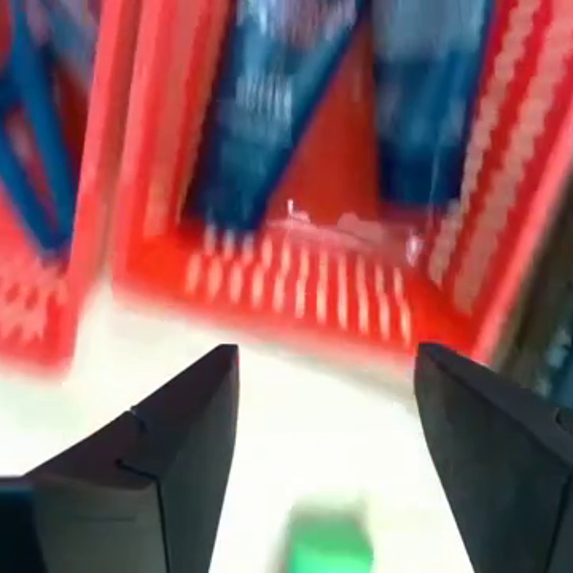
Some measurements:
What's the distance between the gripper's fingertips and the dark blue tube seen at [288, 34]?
About 0.116 metres.
